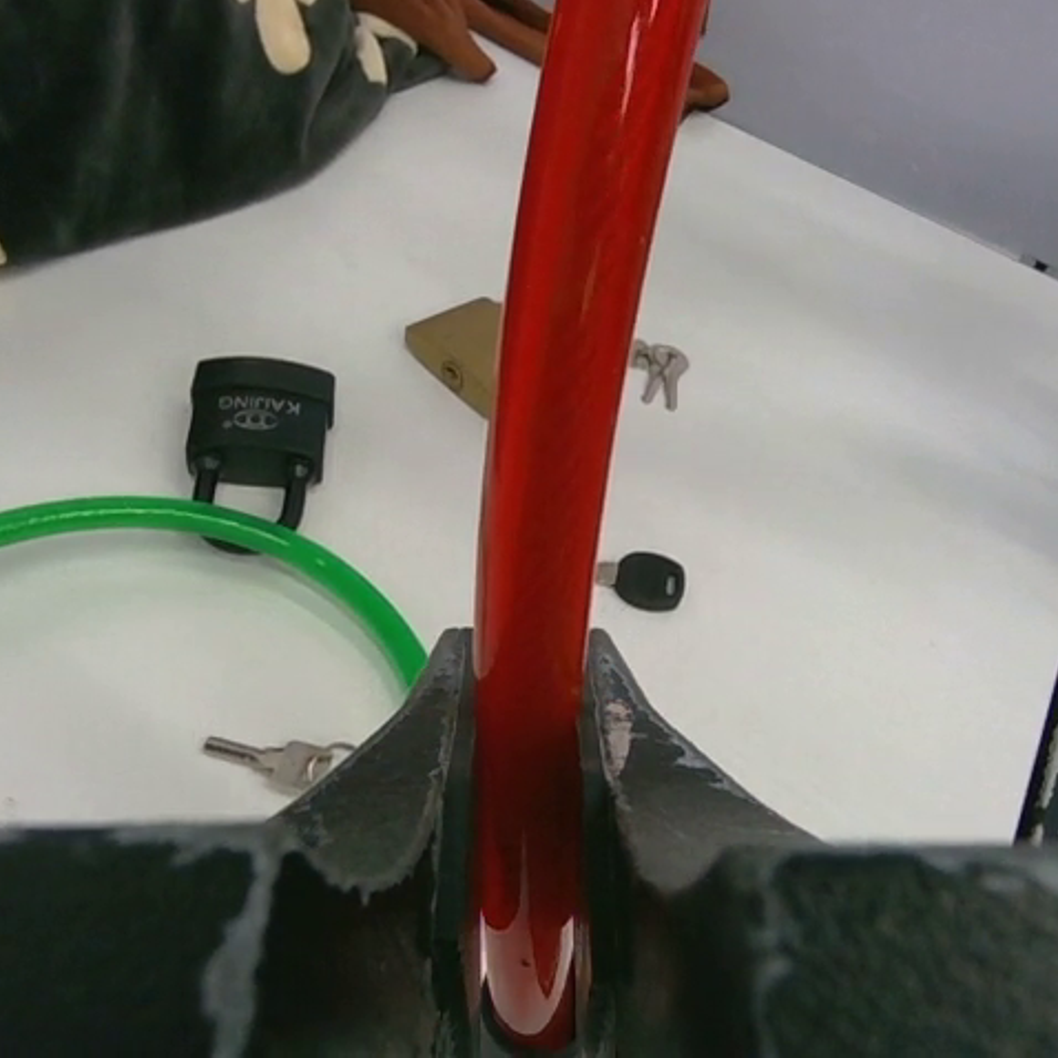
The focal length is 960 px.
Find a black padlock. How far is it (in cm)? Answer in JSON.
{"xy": [260, 399], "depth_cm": 38.1}
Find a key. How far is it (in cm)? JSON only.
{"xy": [645, 576], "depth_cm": 38.8}
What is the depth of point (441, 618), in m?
0.362
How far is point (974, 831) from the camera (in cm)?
34.7
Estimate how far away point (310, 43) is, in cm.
50.8
